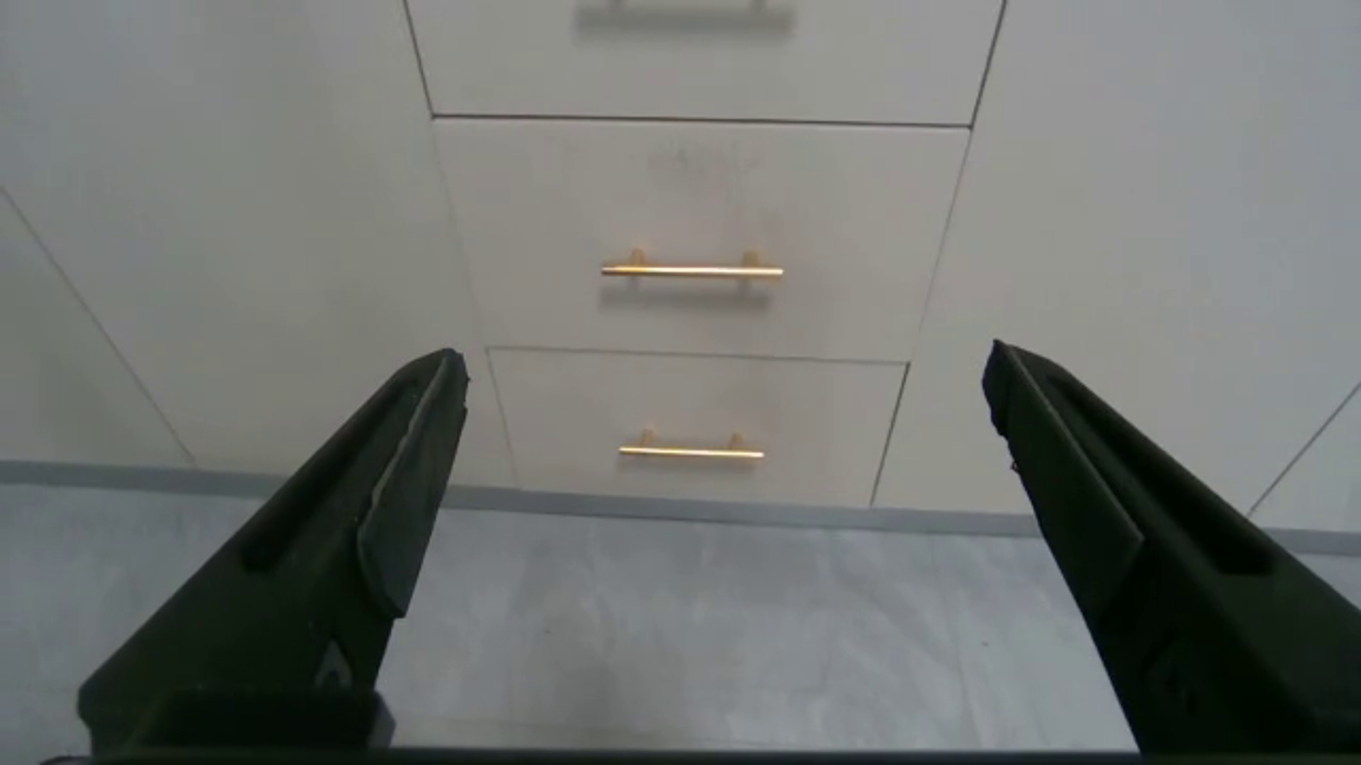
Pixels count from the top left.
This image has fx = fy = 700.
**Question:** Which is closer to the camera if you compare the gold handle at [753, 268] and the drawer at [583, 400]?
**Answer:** The gold handle

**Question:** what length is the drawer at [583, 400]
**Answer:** 0.407 metres

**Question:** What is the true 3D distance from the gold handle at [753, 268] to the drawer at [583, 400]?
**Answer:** 0.234 metres

